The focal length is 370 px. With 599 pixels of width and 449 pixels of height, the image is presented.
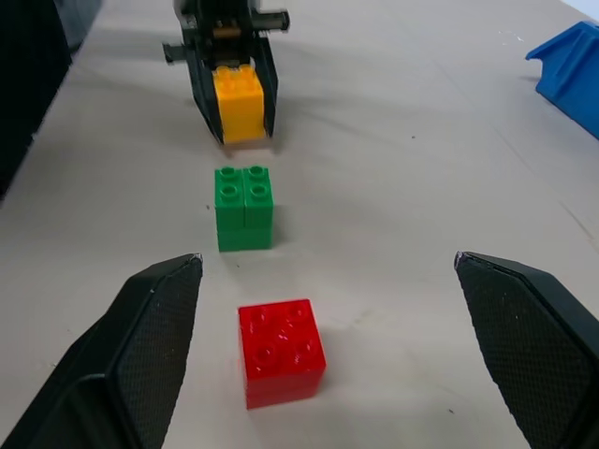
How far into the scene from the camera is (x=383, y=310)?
0.667ft

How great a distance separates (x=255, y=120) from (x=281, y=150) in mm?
31

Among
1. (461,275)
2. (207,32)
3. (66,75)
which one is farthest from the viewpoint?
(66,75)

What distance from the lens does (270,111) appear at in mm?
267

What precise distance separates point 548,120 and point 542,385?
0.405m

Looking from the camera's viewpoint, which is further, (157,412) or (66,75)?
(66,75)

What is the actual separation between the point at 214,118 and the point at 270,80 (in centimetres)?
4.9

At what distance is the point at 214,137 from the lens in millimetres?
285

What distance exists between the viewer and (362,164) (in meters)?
0.287

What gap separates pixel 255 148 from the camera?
28.3cm

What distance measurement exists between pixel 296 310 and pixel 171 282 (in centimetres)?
8.6

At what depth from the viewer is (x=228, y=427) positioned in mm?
157

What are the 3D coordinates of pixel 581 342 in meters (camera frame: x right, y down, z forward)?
(0.047, 0.020, 0.060)

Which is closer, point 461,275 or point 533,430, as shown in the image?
point 533,430

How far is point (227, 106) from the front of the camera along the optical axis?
25.1 cm

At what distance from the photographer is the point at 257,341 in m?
0.148

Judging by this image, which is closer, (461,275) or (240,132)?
(461,275)

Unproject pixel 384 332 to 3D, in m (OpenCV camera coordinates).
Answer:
(0.046, 0.057, 0.194)

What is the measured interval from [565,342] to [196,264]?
0.080 m

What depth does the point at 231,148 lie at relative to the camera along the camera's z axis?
0.915 ft

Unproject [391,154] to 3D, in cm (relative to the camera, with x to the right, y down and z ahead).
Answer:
(7.7, -5.4, 30.0)

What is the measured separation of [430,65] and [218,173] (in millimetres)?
337

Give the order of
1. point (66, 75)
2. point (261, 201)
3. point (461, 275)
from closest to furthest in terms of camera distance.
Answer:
1. point (461, 275)
2. point (261, 201)
3. point (66, 75)
